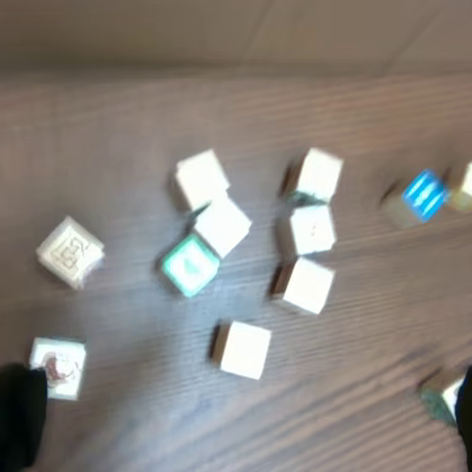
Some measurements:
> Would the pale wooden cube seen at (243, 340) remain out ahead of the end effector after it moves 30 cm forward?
no
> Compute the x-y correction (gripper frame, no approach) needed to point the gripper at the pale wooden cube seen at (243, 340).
right by 0.6 cm, then down by 12.0 cm
